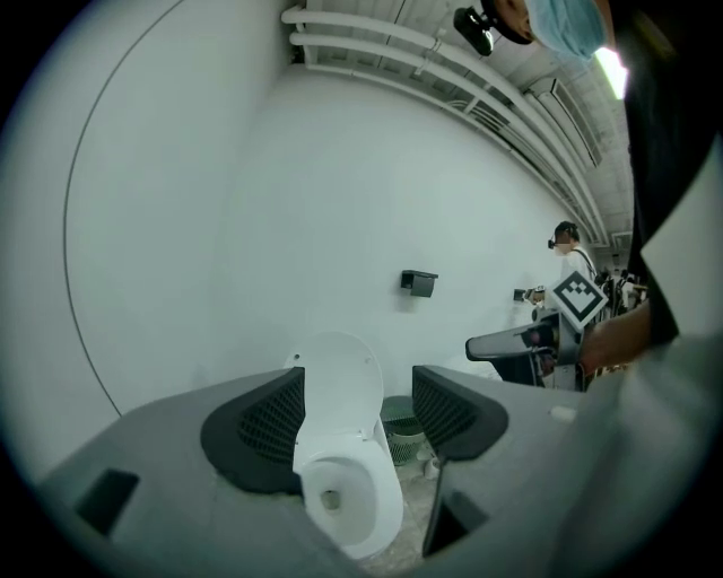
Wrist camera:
<question>Guess how far the surface at column 442, row 361 is from the lens. Give it in cm.</question>
<answer>107.4</answer>
<question>If I'm looking through this camera, how far away is the upright lid at column 338, row 388 (cm)?</question>
<answer>55.8</answer>
<question>Depth of the surface at column 491, row 327 from the viewer (cm)?</question>
<answer>118.3</answer>
